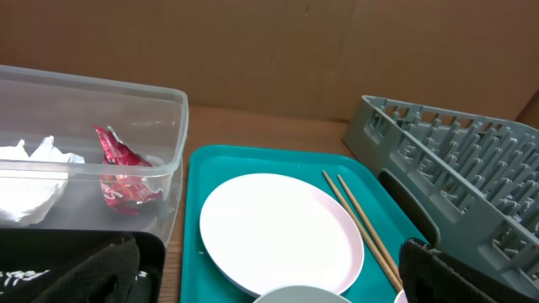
To be in line with the red sauce packet, the fingertips should slide 4.5 inches to the left.
To reach the teal tray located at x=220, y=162, the hand has to go left.
The fingertips would draw even with the teal tray after a forward move of 11.9 inches.
